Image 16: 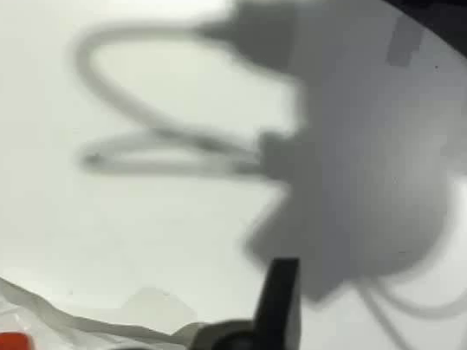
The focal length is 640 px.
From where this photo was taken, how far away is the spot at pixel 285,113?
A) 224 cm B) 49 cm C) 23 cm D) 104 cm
B)
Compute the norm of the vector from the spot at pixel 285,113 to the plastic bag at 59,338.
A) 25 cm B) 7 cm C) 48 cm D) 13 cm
A)
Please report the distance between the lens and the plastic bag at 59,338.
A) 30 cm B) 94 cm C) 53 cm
C)
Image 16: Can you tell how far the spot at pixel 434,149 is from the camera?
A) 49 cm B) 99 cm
A)
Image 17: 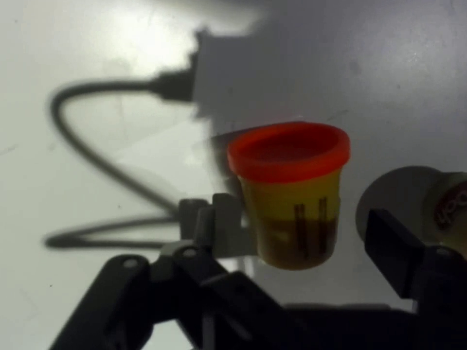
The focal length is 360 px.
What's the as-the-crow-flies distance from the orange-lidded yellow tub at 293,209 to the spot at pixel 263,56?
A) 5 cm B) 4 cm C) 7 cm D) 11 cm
C)
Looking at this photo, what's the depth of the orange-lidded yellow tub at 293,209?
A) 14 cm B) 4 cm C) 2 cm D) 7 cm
A)
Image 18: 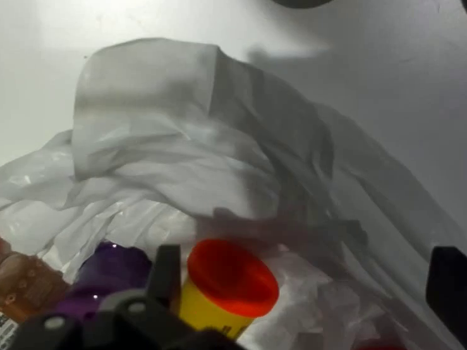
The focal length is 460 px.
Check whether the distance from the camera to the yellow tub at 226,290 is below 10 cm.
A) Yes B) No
B)
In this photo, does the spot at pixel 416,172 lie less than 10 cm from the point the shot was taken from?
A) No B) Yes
A)
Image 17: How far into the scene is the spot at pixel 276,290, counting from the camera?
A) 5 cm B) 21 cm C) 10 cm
B)
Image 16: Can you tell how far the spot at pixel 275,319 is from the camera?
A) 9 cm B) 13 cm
B)
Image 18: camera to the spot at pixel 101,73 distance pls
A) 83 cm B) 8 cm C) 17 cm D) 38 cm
C)
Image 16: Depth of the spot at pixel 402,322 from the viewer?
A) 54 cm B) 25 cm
A)
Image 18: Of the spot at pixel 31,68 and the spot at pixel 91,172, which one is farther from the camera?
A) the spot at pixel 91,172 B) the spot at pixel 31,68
B)
